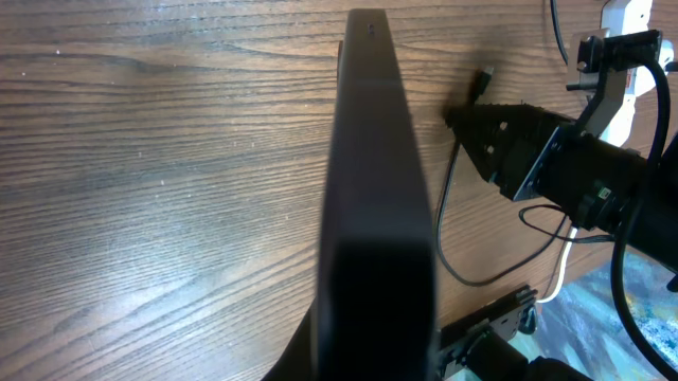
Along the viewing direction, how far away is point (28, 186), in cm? The camera is 19.2 cm from point (28, 186).
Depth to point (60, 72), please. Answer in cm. It's 18.1 cm away.
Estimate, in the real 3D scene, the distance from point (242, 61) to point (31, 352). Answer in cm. 23.6 cm
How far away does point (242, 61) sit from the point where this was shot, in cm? 22.4 cm or so.
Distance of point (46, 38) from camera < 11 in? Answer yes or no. yes
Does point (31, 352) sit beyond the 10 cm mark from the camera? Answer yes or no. yes
